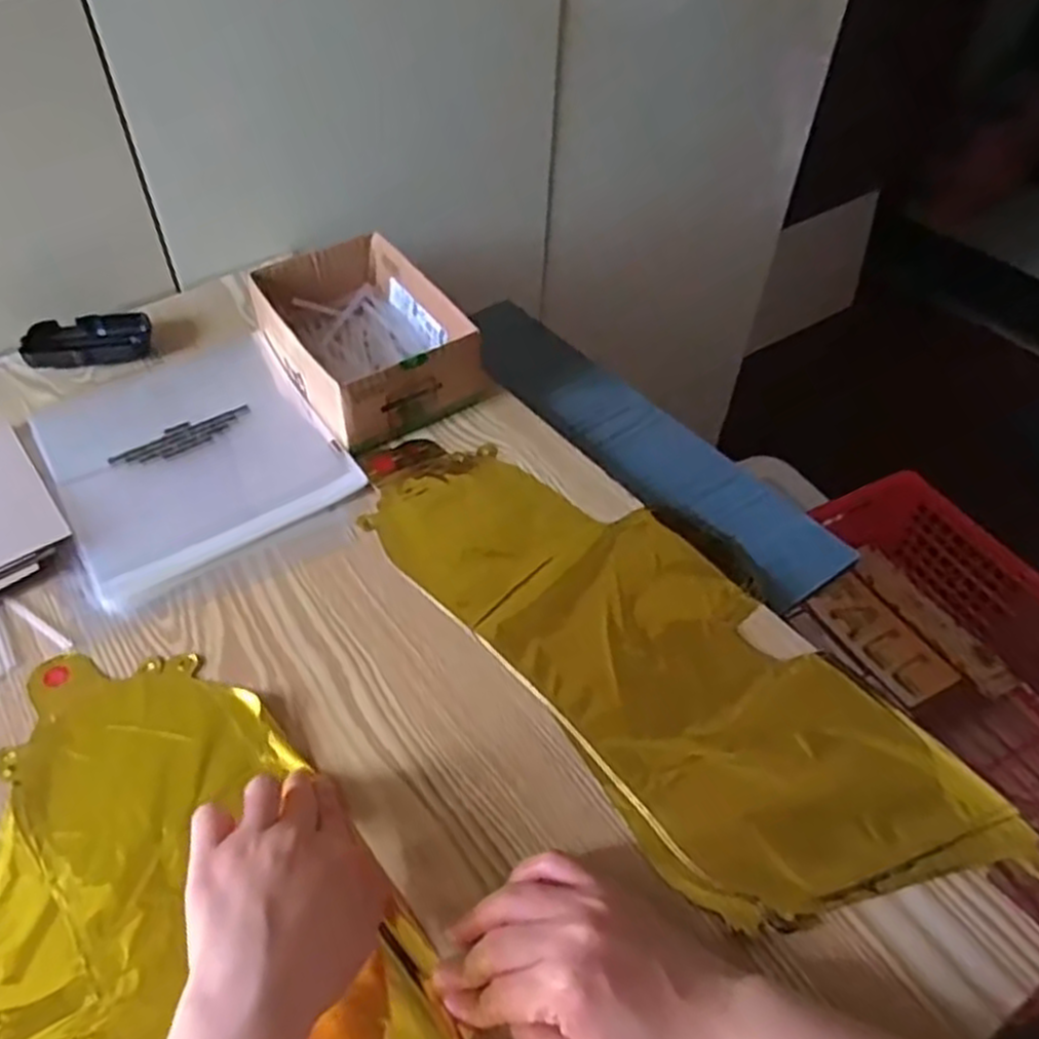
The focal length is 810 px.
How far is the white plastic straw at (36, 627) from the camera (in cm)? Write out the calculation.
Edge pixels: (4, 599), (73, 650)
True span: about 5.6 cm
Span in pixels = sqrt((73 - 4)^2 + (650 - 599)^2) = 86 px
Depth = focal length * true span / span in pixels = 810 * 5.6 / 86 = 52.7 cm
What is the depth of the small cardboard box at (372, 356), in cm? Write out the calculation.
Edge pixels: (338, 243), (417, 430)
True span: about 16.5 cm
Span in pixels = sqrt((417 - 338)^2 + (430 - 243)^2) = 203 px
Depth = focal length * true span / span in pixels = 810 * 16.5 / 203 = 65.8 cm
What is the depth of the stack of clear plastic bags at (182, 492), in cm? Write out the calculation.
Edge pixels: (88, 582), (346, 451)
True span: about 22.7 cm
Span in pixels = sqrt((346 - 88)^2 + (582 - 451)^2) = 289 px
Depth = focal length * true span / span in pixels = 810 * 22.7 / 289 = 63.6 cm
